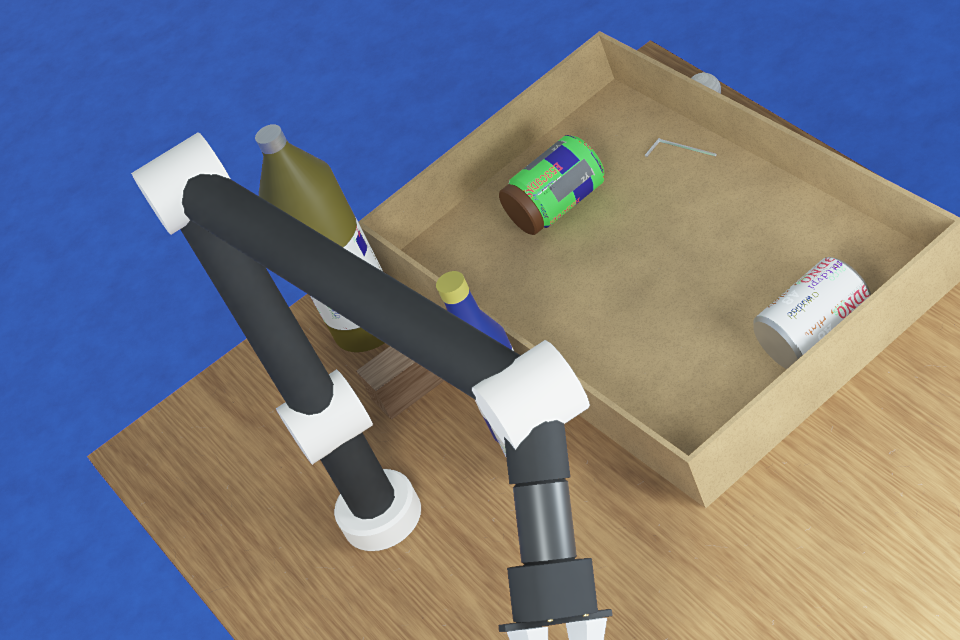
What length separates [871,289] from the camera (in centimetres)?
213.4

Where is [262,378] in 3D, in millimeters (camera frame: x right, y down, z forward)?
(-258, 69, 2348)

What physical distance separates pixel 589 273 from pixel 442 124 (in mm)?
1817

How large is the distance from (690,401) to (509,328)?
0.704 ft

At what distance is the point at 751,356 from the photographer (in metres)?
2.12

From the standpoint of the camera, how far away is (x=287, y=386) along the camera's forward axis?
77.34 inches

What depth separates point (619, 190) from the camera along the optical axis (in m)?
2.37

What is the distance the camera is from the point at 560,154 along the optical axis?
233.5 cm

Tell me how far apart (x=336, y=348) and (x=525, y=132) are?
37.0 cm

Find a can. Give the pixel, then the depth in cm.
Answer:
(809, 310), 204.8 cm

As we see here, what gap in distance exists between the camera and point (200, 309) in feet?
12.81

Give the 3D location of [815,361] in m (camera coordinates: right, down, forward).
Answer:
(0.341, 0.042, 2.012)

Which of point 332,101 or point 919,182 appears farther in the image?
point 332,101

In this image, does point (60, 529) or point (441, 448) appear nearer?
point (441, 448)

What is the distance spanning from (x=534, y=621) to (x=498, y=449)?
1.766 feet

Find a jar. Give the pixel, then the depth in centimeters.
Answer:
(552,184), 232.0 centimeters

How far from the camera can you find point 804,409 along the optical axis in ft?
6.68

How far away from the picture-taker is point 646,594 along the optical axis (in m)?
1.96

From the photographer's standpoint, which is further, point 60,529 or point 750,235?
point 60,529
